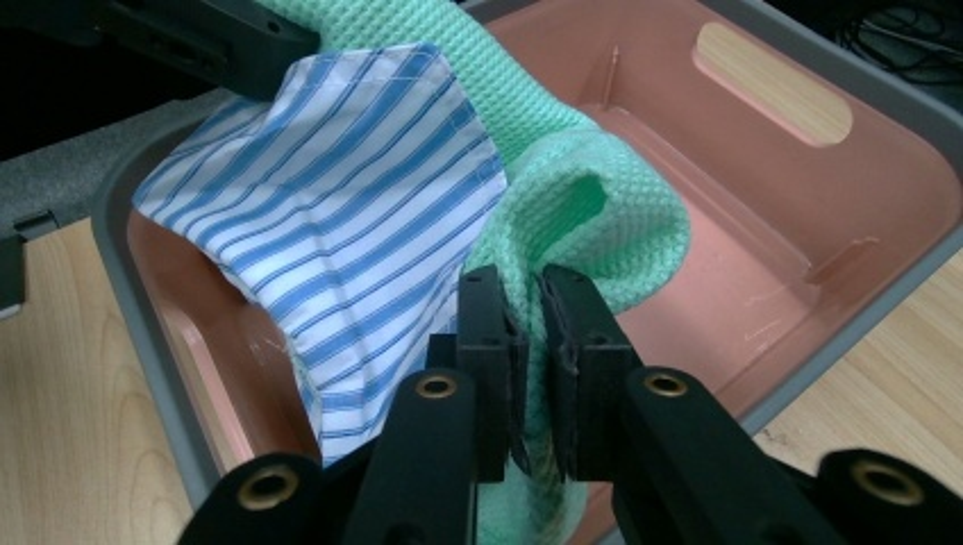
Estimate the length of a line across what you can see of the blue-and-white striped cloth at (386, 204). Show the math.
True size: about 6.6 cm
Endpoints: (257, 301), (485, 132)
Size in the image = sqrt((485 - 257)^2 + (301 - 132)^2) = 284 px
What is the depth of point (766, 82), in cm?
22.4
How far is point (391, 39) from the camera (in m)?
0.127
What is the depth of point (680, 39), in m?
0.247
